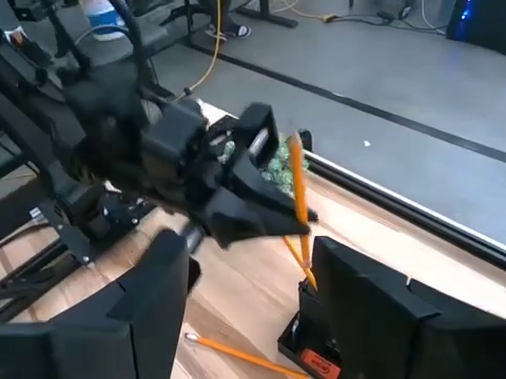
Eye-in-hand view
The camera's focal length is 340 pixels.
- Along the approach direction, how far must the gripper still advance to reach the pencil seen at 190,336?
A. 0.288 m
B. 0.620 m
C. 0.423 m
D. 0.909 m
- A
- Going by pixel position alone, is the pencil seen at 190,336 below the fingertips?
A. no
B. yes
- B
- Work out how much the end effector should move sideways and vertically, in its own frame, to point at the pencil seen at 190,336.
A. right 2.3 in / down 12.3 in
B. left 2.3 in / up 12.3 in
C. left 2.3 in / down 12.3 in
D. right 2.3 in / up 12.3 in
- C
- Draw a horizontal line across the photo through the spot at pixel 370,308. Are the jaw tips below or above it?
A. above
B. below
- A
